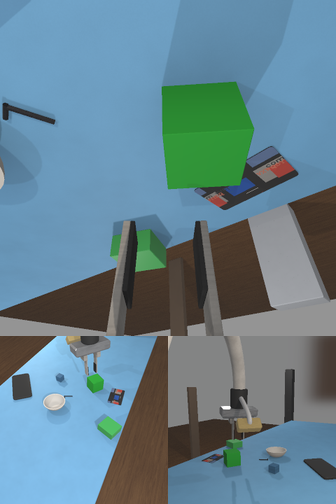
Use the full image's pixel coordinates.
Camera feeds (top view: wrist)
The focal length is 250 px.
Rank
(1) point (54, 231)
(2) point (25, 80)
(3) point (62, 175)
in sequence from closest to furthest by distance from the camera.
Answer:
1. (2) point (25, 80)
2. (3) point (62, 175)
3. (1) point (54, 231)

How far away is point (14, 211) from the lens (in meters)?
0.27

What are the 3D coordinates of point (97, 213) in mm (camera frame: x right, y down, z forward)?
(-79, 51, 281)

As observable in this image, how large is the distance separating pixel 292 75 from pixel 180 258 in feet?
7.52

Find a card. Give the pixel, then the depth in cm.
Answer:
(254, 179), 24.0 cm

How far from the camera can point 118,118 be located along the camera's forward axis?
0.18 meters

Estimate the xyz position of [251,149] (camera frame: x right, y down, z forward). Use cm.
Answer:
(7.0, -1.5, 21.1)

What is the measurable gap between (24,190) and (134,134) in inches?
5.19

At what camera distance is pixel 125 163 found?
0.22 m

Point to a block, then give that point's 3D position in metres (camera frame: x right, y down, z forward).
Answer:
(146, 250), at (-0.025, 0.097, 0.293)

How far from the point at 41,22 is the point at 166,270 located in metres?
2.65

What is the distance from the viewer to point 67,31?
0.14 m

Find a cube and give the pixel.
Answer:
(205,134)

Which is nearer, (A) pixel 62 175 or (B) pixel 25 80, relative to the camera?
(B) pixel 25 80

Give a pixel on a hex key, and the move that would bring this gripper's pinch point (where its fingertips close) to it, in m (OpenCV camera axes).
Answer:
[24, 112], offset (-0.098, -0.071, 0.045)

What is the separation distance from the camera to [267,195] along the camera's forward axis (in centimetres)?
26.3

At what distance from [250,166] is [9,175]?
0.22 m

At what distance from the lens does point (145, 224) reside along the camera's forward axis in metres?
0.30

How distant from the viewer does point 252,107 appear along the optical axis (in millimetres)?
180

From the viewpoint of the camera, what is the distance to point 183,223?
0.30 m
